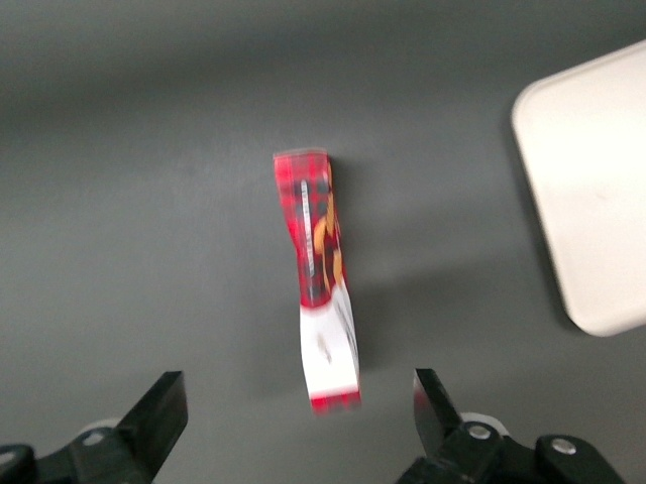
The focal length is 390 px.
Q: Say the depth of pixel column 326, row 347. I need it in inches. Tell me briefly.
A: Estimated at 12.3 inches.
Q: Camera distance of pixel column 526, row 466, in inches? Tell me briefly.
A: 3.8 inches or so.
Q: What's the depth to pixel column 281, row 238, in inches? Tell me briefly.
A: Roughly 15.8 inches.
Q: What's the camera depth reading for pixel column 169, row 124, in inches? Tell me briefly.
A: Somewhere near 15.1 inches.
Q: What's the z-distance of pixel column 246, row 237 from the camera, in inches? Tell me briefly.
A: Roughly 15.8 inches.
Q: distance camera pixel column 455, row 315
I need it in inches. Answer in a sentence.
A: Its depth is about 16.2 inches.
